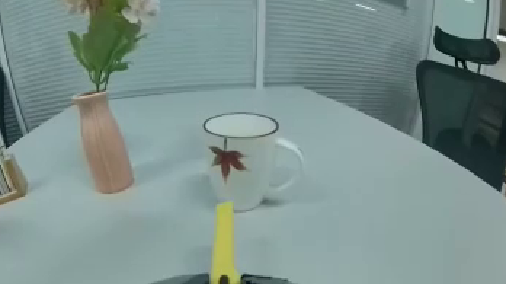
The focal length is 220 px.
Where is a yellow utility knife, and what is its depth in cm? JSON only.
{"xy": [224, 280], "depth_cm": 11.5}
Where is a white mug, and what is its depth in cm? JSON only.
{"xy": [243, 143], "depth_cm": 19.4}
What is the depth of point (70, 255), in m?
0.191
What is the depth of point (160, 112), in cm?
61.6
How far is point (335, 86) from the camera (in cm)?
99.6
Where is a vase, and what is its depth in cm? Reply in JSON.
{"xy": [103, 146], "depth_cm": 25.0}
